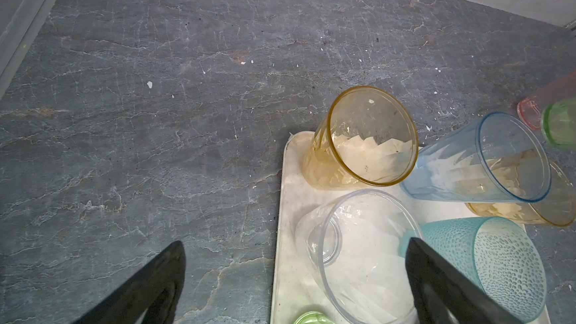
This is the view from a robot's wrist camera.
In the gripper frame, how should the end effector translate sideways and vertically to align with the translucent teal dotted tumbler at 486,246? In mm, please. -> right 173 mm, down 93 mm
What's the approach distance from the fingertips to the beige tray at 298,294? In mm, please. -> 87 mm
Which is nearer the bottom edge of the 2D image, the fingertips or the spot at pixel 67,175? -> the fingertips
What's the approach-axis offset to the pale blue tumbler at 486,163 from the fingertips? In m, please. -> 0.105 m
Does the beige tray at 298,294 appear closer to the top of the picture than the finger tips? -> no
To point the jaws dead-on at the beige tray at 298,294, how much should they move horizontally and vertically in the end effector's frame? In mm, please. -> right 2 mm, down 188 mm
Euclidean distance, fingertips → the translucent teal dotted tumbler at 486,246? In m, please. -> 0.210 m
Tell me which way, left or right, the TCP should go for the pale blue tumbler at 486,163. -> right
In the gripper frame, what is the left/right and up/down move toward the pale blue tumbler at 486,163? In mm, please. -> right 172 mm, down 30 mm
